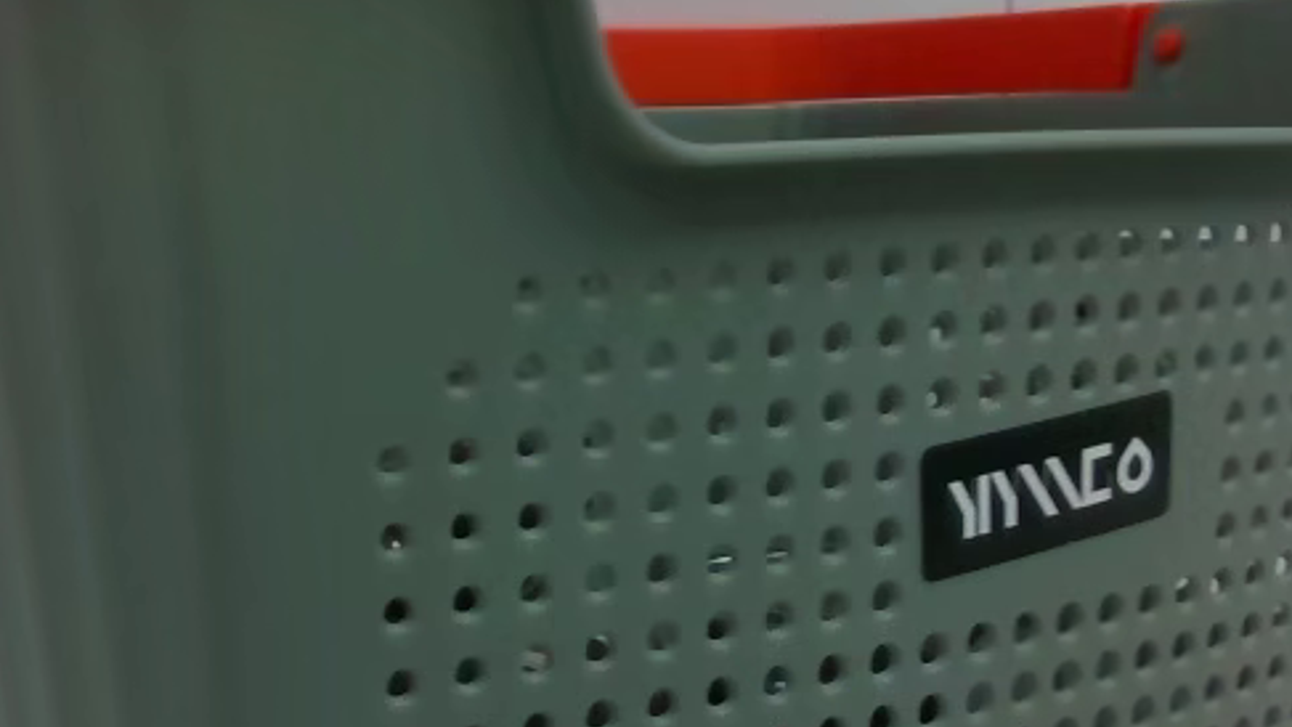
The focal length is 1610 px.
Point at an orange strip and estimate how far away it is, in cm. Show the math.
Location: (871, 57)
Edge pixels: (881, 23), (884, 97)
Span in pixels = √((884 - 881)² + (97 - 23)²) = 74 px
Actual span ≈ 2.3 cm
Distance = focal length × actual span / span in pixels = 1610 × 2.3 / 74 = 50.0 cm
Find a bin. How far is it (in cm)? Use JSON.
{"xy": [537, 723], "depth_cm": 22.8}
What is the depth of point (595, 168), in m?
0.208
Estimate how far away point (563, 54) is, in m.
0.199
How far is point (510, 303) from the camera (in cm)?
21.0
